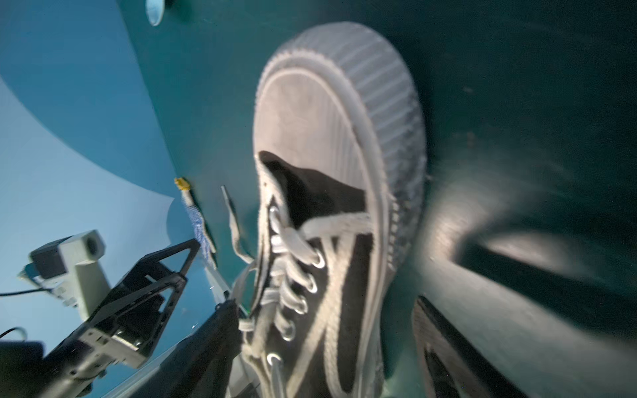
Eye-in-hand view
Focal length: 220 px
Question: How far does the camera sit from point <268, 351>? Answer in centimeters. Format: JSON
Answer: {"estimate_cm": 11.6}

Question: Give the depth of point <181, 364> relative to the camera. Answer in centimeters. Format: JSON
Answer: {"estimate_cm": 6.2}

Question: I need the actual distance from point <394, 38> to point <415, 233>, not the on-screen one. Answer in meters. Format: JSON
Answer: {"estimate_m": 0.082}

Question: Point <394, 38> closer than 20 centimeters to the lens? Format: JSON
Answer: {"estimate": true}

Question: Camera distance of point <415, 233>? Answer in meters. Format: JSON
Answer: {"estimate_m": 0.110}

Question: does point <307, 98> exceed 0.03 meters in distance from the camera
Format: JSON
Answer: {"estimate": true}

